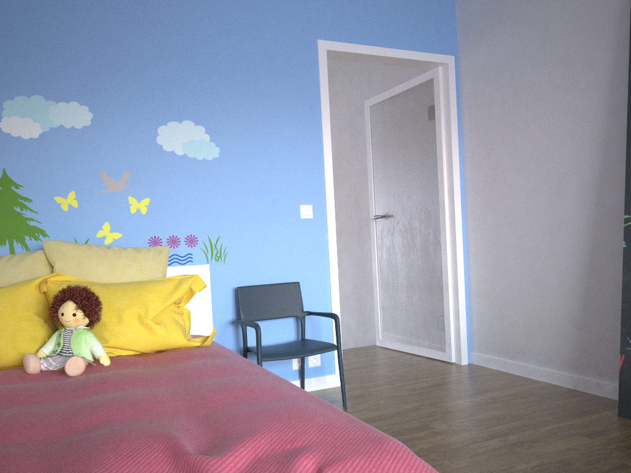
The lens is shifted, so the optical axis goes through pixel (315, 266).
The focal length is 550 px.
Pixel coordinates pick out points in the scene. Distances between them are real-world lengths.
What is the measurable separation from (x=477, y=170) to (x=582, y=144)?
81 centimetres

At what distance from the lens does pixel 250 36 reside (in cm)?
314

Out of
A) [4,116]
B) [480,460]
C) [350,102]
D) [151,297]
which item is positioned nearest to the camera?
[480,460]

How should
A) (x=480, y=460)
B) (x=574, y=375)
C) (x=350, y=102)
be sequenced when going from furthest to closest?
(x=350, y=102) > (x=574, y=375) > (x=480, y=460)

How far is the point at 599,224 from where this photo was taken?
2849 millimetres

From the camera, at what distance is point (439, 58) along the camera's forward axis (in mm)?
3684

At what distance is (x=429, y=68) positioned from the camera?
3792mm

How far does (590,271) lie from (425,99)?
173 cm

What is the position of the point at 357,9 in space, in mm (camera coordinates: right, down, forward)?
(261, -1616, 3430)

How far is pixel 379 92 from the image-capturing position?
4700 mm

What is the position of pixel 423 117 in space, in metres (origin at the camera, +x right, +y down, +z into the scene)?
(0.78, -1.08, 3.96)

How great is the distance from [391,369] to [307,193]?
137 centimetres

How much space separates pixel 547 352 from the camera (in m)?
3.21

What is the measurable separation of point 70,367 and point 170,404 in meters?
0.62

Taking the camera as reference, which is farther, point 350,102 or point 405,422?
point 350,102

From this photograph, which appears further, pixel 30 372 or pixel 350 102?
pixel 350 102

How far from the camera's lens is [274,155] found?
3.21m

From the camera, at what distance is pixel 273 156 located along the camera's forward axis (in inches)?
126

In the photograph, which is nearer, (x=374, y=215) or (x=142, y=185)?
(x=142, y=185)

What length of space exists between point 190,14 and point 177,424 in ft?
8.10

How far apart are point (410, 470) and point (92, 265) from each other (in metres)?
1.86

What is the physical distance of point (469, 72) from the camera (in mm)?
3663

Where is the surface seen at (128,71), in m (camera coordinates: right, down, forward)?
(-0.98, -1.02, 2.87)
